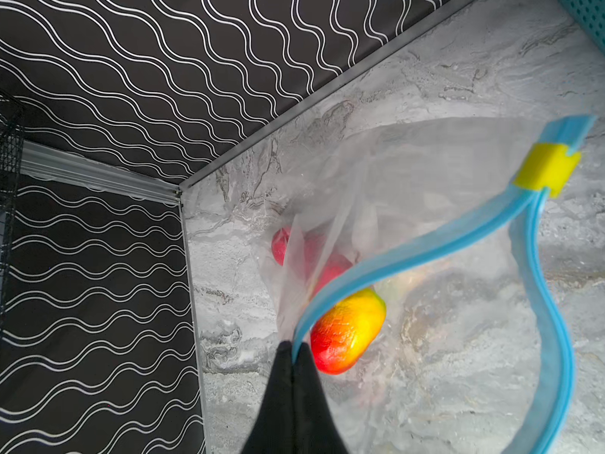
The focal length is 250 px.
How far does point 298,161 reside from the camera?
0.435 m

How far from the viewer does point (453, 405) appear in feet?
0.987

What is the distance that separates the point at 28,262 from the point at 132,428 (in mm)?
292

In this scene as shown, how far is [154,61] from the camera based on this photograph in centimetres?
34.2

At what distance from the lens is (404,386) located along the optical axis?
0.325 m

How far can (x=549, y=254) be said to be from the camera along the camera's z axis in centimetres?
27.4

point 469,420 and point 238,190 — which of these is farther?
point 238,190

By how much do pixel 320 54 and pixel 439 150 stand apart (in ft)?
0.766

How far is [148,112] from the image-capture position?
41.4 centimetres

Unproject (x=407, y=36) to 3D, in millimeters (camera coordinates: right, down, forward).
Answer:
(162, -275, 379)

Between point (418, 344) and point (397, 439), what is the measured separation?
0.359 ft

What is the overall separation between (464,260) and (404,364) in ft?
0.462

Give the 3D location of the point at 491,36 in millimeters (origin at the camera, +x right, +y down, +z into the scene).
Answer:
(242, -228, 317)

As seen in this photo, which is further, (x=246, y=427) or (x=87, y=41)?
(x=246, y=427)

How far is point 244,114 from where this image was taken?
18.52 inches

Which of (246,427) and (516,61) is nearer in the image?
(516,61)

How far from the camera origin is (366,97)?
1.272 feet

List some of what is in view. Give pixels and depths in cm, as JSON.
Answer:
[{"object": "limp zip-top bag", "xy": [411, 169], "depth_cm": 34.6}]
